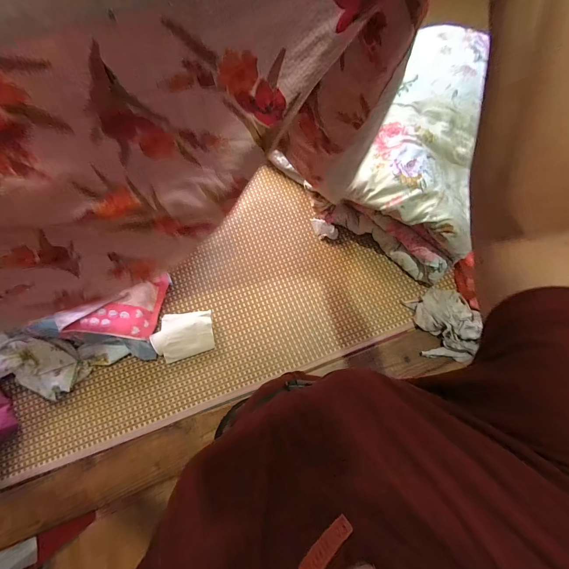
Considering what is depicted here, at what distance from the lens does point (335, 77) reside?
1.342 ft

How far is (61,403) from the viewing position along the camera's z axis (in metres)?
0.673

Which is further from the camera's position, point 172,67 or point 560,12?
point 172,67

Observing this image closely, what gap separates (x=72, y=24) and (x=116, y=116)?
83 mm

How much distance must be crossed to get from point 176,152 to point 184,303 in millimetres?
477

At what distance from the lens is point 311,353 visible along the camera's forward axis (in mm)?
722

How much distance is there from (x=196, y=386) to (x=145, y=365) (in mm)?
139

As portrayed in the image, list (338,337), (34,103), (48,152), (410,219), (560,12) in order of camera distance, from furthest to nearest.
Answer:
(338,337) → (410,219) → (48,152) → (34,103) → (560,12)

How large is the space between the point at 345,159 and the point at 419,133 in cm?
21.8

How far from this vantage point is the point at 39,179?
0.930ft

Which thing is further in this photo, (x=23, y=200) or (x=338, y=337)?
(x=338, y=337)

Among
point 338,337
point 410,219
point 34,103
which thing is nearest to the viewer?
point 34,103

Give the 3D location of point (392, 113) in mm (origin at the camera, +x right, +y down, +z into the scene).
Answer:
(255, -402, 649)

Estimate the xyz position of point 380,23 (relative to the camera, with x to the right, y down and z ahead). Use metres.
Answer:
(0.113, -0.306, 0.323)

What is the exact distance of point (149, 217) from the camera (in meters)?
0.425

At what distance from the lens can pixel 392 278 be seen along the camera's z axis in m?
0.785

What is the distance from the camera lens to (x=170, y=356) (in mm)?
690

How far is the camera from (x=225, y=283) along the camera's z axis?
2.576ft

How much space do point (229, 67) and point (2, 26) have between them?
175 millimetres

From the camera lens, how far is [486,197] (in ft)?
0.778

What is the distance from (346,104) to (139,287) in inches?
22.92

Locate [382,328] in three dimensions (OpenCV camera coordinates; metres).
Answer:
(0.263, 0.116, 0.738)

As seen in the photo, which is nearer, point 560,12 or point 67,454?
point 560,12
